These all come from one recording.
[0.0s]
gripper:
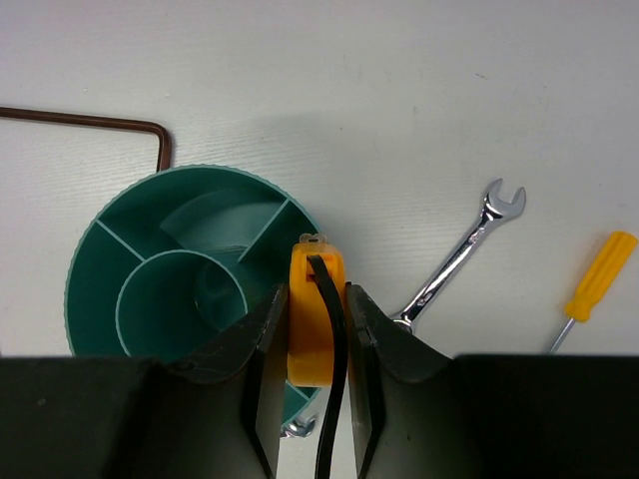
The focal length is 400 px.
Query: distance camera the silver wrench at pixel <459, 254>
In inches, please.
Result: 11.1 inches
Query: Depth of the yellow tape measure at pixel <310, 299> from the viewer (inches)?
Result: 5.3 inches
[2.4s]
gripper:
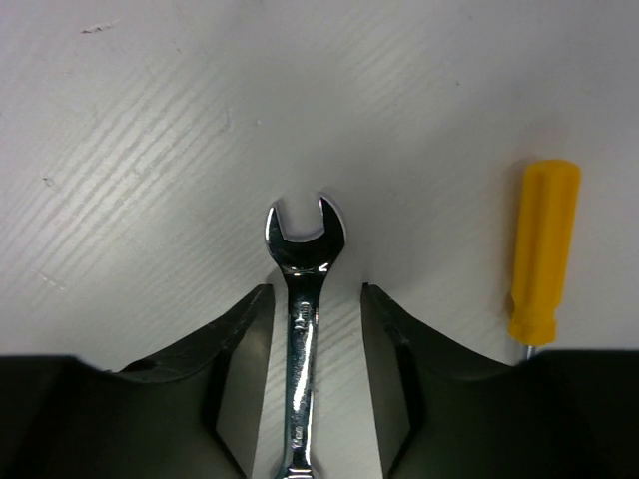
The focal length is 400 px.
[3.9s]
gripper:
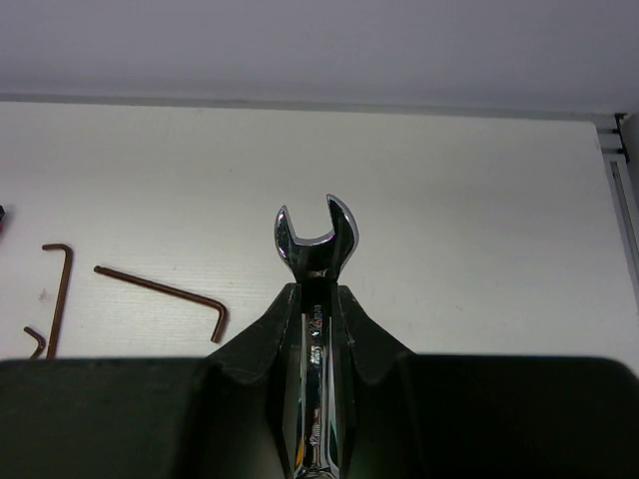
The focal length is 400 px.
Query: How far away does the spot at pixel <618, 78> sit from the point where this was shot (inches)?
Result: 17.2 inches
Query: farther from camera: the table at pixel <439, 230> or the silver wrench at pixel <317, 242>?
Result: the table
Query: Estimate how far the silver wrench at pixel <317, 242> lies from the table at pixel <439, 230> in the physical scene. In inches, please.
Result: 12.6 inches
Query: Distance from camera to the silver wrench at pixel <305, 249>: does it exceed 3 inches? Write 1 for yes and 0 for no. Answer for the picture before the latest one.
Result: 1
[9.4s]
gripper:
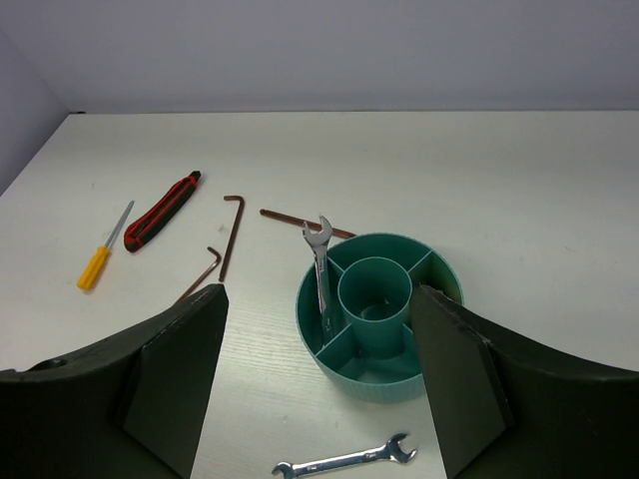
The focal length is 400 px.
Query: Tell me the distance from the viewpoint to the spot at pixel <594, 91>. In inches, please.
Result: 21.6 inches
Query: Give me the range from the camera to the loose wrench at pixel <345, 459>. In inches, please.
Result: 14.2 inches
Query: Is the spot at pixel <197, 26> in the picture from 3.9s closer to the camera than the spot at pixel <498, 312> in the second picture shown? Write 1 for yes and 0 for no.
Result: 0
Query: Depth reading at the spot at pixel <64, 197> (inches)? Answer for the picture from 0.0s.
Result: 11.9 inches
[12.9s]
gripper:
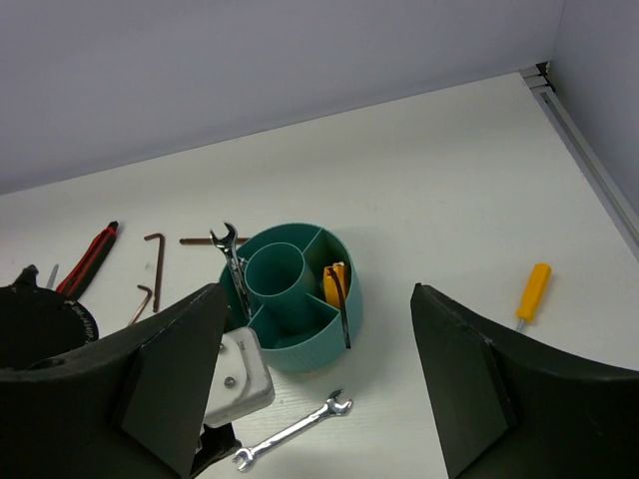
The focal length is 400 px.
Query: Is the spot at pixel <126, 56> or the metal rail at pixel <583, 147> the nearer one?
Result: the metal rail at pixel <583, 147>
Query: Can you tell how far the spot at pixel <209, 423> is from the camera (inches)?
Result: 8.0 inches
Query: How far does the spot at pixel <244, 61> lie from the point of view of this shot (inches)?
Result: 24.7 inches
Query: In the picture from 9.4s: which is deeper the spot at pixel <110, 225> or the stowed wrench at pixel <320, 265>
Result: the spot at pixel <110, 225>
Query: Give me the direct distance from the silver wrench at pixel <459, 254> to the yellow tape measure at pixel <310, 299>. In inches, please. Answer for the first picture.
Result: 7.1 inches
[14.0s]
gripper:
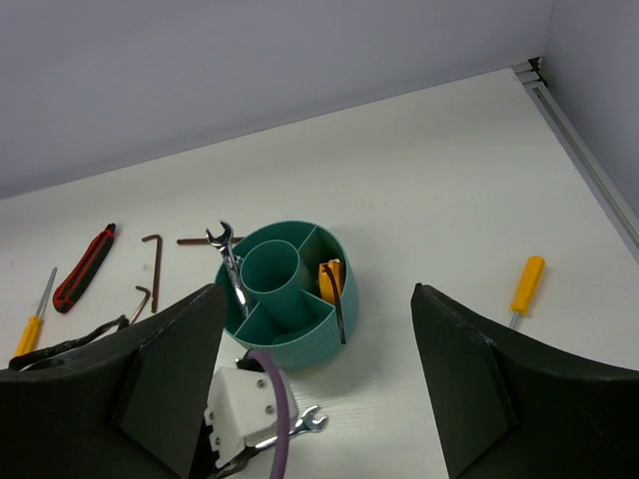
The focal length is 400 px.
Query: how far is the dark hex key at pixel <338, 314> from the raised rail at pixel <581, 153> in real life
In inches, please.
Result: 16.4 inches
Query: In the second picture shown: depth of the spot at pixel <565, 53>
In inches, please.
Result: 4.8 inches
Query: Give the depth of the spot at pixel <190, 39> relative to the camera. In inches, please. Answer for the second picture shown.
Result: 4.8 inches
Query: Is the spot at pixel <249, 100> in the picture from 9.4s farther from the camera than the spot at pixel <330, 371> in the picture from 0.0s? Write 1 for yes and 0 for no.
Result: 1
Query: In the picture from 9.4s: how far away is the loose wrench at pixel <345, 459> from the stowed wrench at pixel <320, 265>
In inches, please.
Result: 7.1 inches
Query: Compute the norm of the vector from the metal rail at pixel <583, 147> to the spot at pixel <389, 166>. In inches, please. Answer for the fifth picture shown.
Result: 10.4 inches
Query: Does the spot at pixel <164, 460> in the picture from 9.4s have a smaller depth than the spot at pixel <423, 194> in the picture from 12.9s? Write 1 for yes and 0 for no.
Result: 1
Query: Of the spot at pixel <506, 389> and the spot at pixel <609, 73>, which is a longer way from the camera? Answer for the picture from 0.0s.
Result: the spot at pixel <609, 73>
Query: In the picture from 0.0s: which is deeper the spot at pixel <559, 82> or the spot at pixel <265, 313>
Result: the spot at pixel <559, 82>
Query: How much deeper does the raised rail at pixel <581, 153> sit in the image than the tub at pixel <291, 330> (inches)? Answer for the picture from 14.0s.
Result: 3.6 inches
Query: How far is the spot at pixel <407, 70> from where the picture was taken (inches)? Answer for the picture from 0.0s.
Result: 11.3 inches
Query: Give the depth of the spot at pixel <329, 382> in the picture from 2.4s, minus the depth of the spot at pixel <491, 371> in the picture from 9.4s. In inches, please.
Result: 3.4 inches
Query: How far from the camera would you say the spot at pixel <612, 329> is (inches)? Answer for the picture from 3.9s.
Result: 15.0 inches
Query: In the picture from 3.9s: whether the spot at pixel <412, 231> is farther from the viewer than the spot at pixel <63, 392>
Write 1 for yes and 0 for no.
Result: 1
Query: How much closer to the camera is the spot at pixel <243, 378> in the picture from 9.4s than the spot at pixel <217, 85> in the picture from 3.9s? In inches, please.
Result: 2.7 inches
